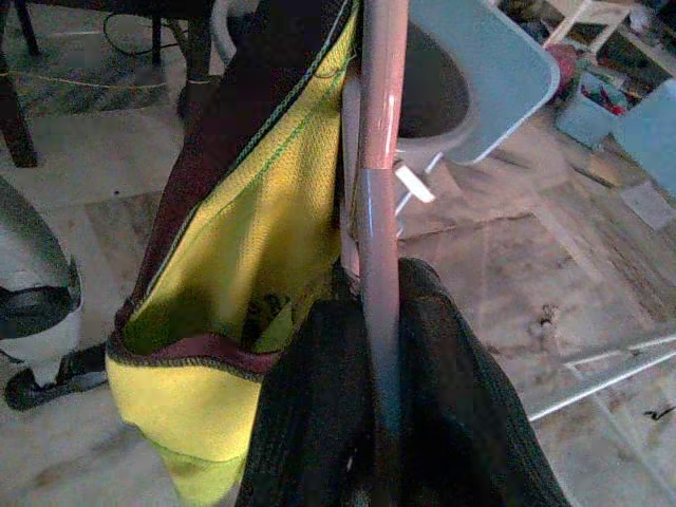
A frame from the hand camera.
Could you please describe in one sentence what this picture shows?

A dark gripper and an upright pole are in front of a hanging dark and yellow fabric item, with a pale blue chair-like object and scattered items on a worn floor behind.

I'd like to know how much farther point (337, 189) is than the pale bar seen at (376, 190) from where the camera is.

3.1 cm

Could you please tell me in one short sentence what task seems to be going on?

The gripper seems to be handling a hanging piece of fabric near a pole.

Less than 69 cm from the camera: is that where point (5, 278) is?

yes

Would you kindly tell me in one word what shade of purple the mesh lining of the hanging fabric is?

Yellow

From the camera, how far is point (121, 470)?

67.8 cm

